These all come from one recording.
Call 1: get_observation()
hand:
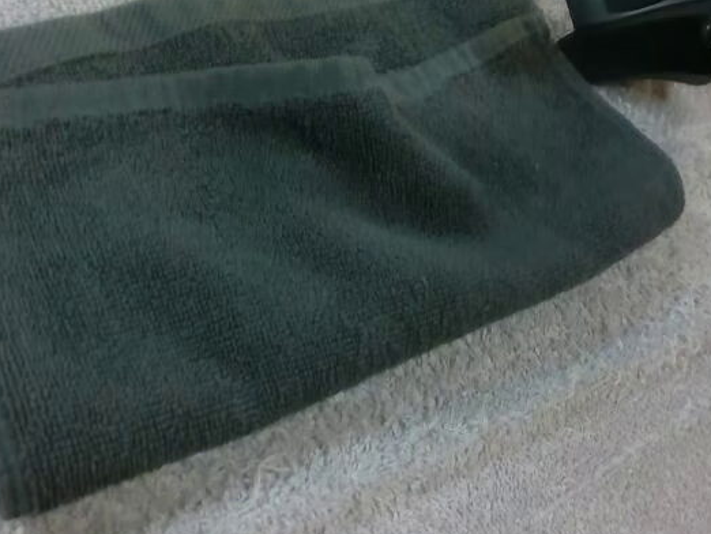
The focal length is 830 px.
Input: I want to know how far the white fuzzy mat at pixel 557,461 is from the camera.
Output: About 11.8 inches
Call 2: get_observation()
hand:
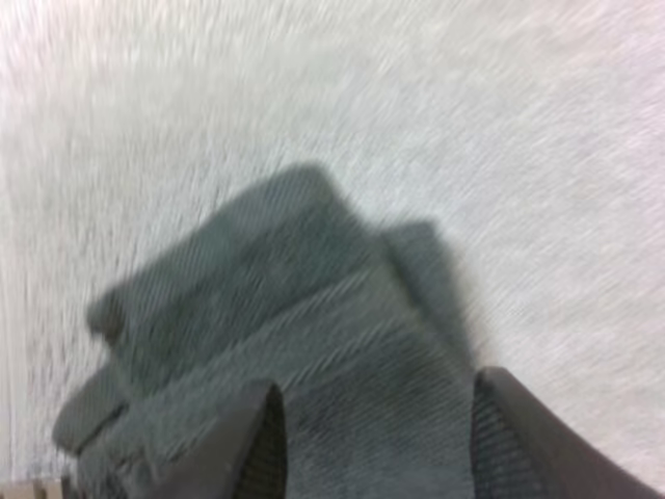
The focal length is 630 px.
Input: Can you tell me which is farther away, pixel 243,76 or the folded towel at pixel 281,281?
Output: Pixel 243,76
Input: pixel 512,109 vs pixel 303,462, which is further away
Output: Pixel 512,109
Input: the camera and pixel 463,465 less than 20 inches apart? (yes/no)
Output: Yes
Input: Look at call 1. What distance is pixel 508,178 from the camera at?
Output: About 12.8 inches
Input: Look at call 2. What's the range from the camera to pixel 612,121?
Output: About 10.2 inches
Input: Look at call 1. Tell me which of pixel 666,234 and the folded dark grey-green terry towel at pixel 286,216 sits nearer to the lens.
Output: The folded dark grey-green terry towel at pixel 286,216
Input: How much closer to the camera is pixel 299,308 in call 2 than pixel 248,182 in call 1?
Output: 2.3 inches
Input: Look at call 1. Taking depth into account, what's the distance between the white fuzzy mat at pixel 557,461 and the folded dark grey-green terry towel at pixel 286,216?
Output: About 5.2 inches
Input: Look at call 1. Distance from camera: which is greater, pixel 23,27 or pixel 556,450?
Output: Pixel 556,450
